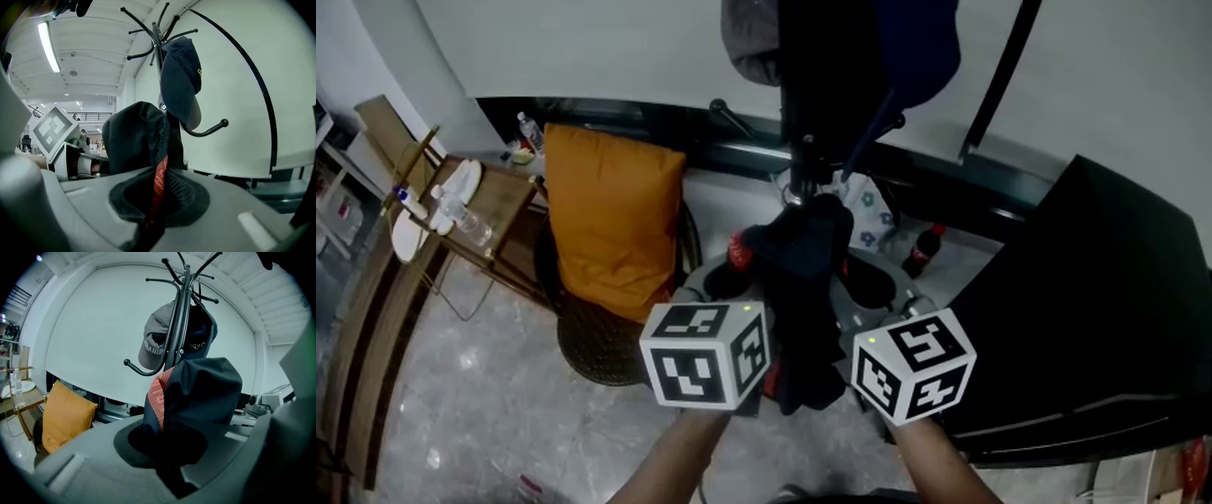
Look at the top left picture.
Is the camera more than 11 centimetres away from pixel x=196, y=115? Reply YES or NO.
YES
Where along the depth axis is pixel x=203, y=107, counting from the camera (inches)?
Approximately 18.4 inches.
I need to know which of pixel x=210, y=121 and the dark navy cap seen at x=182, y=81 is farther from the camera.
That would be pixel x=210, y=121.
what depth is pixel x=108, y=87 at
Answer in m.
It's about 2.349 metres away.
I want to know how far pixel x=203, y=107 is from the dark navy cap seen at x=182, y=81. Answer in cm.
Best guess: 43.2 centimetres.
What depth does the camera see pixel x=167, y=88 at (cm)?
The depth is 11.8 centimetres.
